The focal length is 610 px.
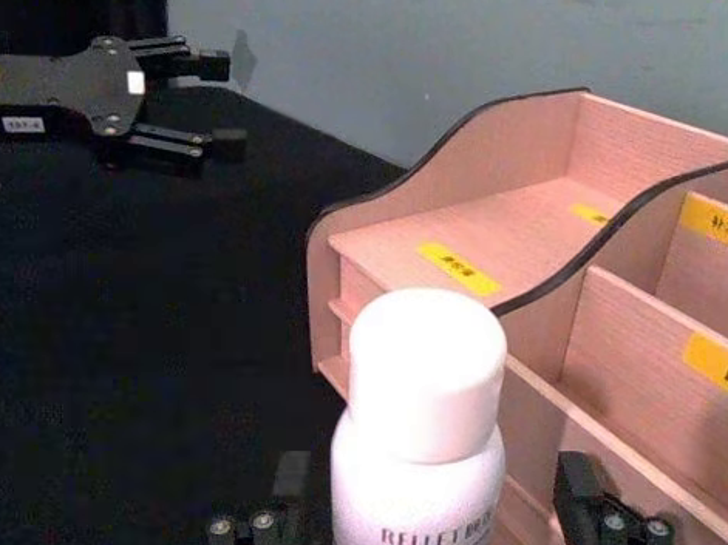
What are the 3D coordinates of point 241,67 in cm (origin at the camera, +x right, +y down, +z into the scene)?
(-15.8, -26.9, 80.8)

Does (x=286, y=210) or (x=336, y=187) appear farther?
(x=336, y=187)

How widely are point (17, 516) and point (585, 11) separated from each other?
1.437 feet

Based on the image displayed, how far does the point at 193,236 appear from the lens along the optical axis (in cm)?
47.6

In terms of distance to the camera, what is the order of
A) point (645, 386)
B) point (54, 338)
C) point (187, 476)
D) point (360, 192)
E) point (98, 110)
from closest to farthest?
point (645, 386), point (187, 476), point (98, 110), point (54, 338), point (360, 192)

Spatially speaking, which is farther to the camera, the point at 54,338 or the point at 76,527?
the point at 54,338

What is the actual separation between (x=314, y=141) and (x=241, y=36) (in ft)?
0.71

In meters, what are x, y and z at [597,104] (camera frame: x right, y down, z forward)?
(0.136, -0.098, 0.345)

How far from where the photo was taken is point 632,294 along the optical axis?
0.731 ft

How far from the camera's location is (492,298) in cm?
25.7

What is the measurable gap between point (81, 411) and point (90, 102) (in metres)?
0.16

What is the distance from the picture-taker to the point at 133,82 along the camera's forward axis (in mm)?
342

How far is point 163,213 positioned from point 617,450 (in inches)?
16.61

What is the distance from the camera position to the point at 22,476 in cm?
27.9

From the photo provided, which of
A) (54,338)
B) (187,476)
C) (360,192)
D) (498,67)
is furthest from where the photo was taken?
(360,192)

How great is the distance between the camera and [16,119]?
0.32 metres

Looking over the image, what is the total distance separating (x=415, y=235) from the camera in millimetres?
304

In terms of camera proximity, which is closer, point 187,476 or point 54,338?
point 187,476

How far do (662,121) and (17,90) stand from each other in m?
0.34

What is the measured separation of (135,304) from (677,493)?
33.2 cm

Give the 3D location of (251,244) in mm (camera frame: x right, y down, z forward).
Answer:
(-84, -21, 467)

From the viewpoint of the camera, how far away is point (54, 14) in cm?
86.9

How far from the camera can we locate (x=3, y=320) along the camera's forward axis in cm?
37.8
